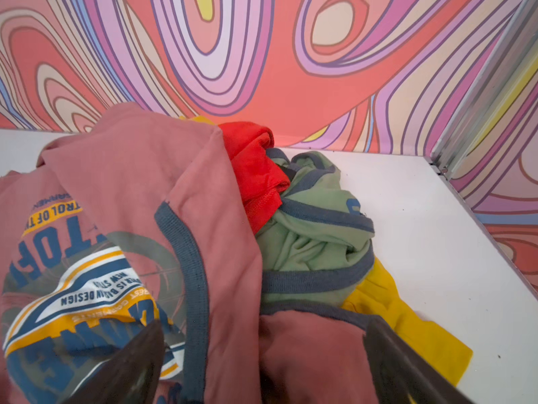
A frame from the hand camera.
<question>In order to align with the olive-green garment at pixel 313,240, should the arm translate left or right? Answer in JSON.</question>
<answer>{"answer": "right"}</answer>
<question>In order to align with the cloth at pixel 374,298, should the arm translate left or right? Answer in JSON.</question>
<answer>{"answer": "right"}</answer>
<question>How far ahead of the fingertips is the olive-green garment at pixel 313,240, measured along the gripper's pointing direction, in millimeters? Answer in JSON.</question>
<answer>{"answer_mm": 100}</answer>
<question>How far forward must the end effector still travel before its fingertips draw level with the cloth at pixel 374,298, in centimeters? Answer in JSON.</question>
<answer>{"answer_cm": 8.0}</answer>
